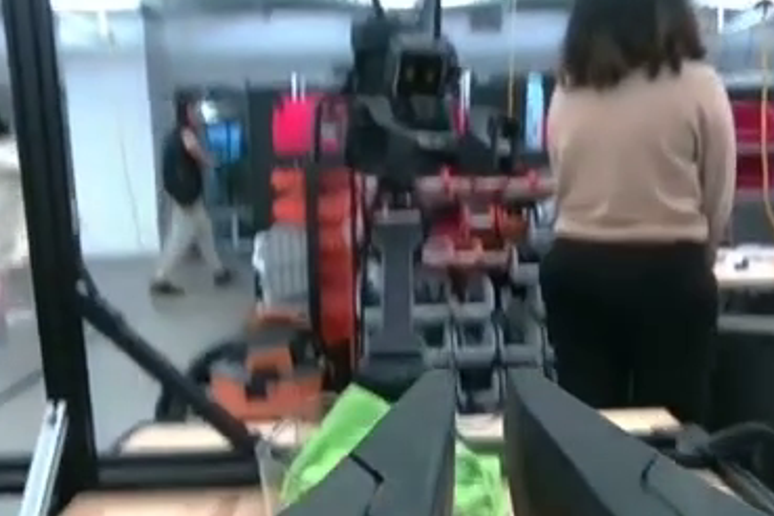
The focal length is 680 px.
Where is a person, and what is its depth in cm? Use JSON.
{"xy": [640, 215], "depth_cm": 156.7}
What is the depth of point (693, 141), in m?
1.50
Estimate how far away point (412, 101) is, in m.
0.58
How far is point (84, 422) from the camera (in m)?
0.74
